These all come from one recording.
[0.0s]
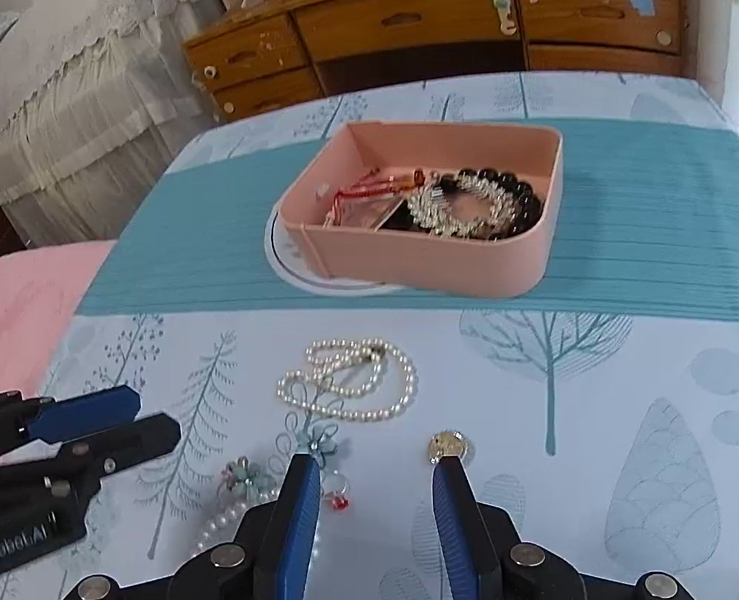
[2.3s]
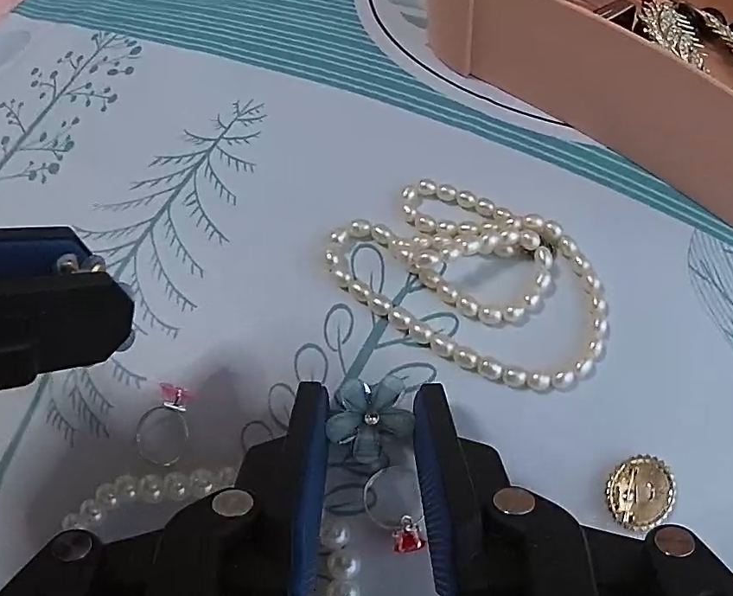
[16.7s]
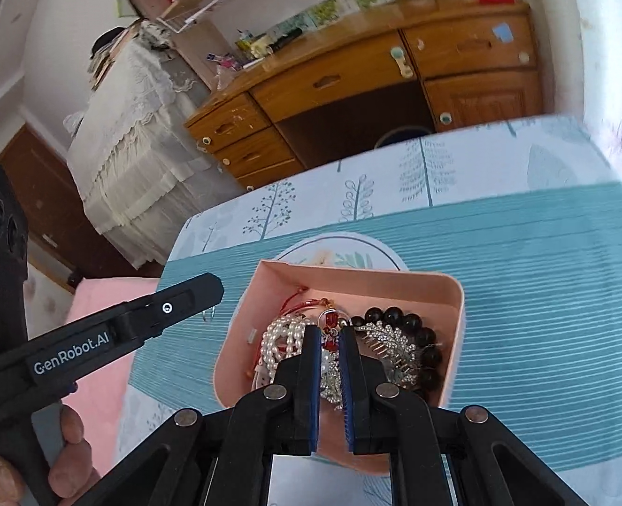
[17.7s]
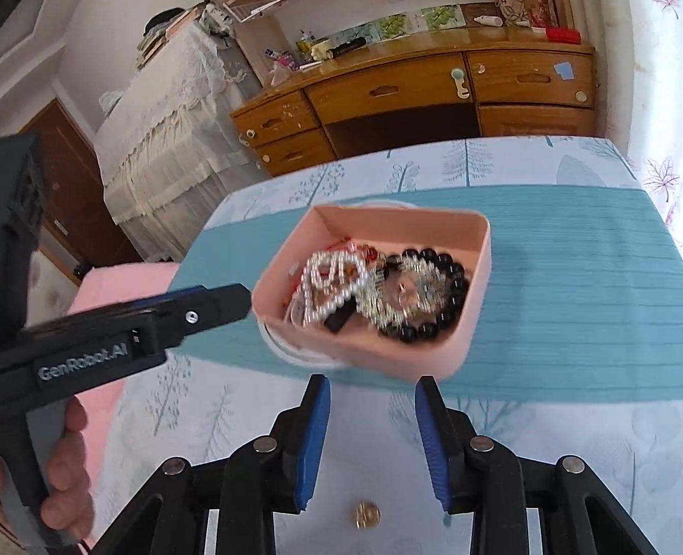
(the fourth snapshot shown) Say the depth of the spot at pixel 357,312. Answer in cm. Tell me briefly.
25.5 centimeters, roughly.
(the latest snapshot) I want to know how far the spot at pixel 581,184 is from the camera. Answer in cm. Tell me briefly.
Roughly 24.9 centimeters.
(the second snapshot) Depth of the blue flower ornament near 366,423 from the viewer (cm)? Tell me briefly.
Approximately 13.2 centimeters.
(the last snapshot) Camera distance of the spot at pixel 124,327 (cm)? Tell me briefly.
Maybe 8.2 centimeters.
